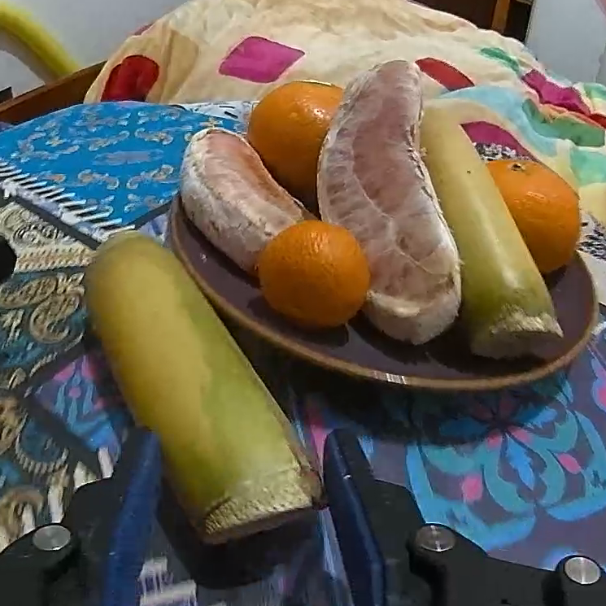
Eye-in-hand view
Q1. Which way should the yellow tube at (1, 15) slide to reach the farther side edge of the photo, left or right?
A1. Right

Q2. To spot the brown plate at (448, 372) near the beginning of an edge-to-edge sweep of the photo, should the sweep begin at the right or left edge?
A2. Right

Q3. After rotating the photo 90 degrees clockwise, is the small orange at (313, 269) lower or higher than the yellow tube?
A3. Lower

Q4. Which way should the camera turn, right or left, for the brown plate at (448, 372) to leave the frame before whatever is at the centre of the current view does?
A4. Left

